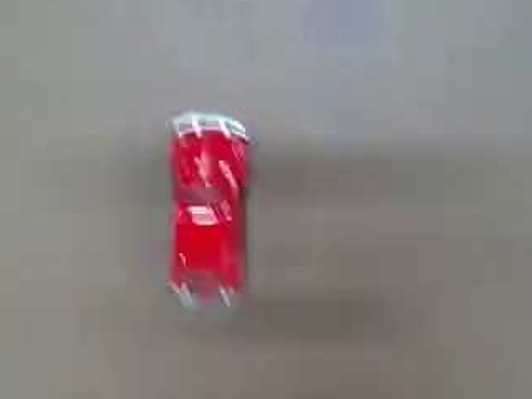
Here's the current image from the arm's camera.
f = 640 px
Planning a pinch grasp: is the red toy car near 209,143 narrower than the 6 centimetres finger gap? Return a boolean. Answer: True
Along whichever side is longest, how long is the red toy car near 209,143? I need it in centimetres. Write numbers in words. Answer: Twelve centimetres.
